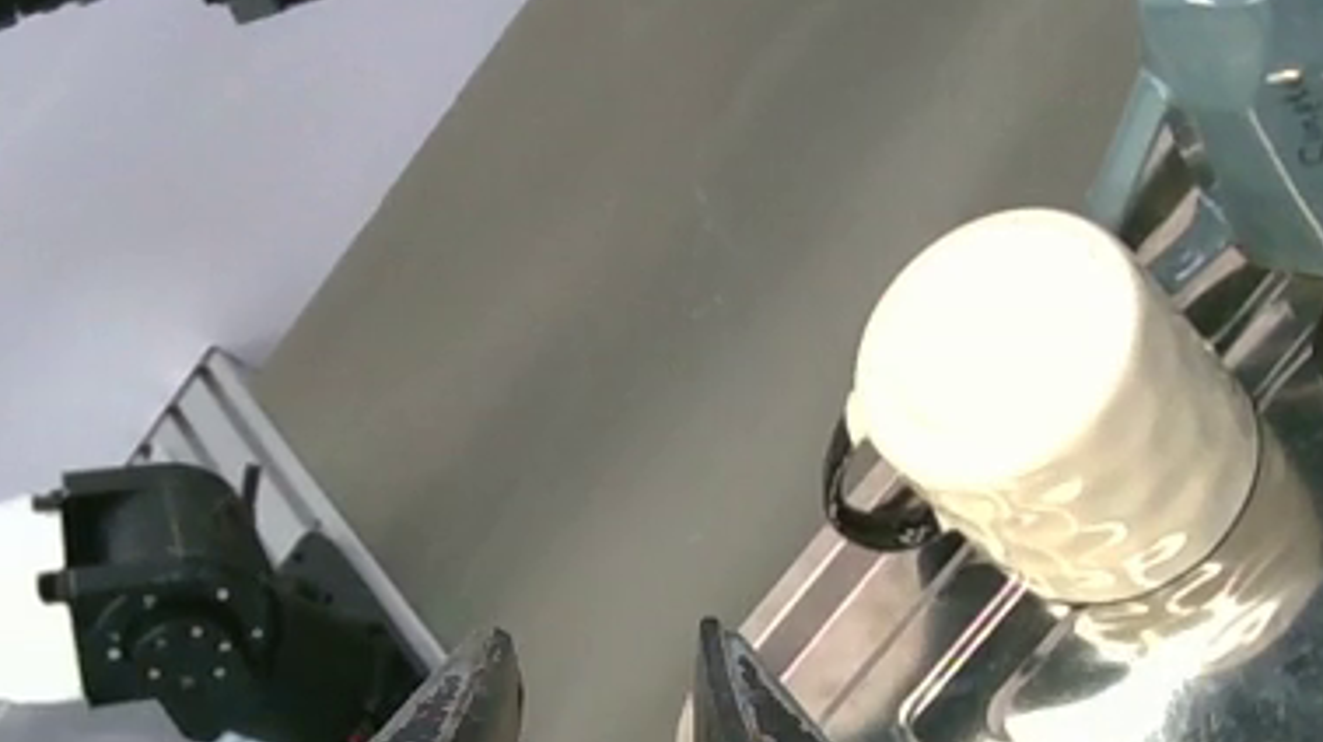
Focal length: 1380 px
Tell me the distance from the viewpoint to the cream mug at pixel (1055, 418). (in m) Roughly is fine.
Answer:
0.34 metres.
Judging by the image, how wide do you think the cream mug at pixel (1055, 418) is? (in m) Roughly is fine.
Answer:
0.11 metres.
